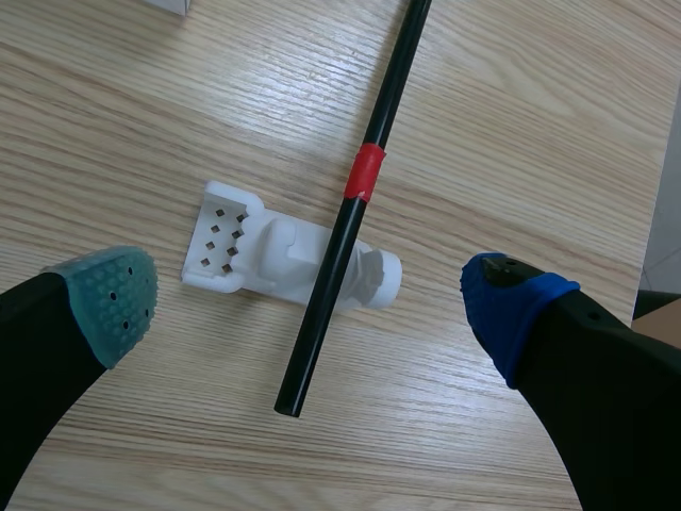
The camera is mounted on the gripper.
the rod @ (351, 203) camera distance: 19.3 cm.
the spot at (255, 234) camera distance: 18.1 cm.
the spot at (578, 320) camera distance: 8.0 cm.
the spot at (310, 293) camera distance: 20.3 cm.
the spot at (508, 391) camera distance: 25.8 cm.
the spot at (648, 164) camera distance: 29.3 cm.
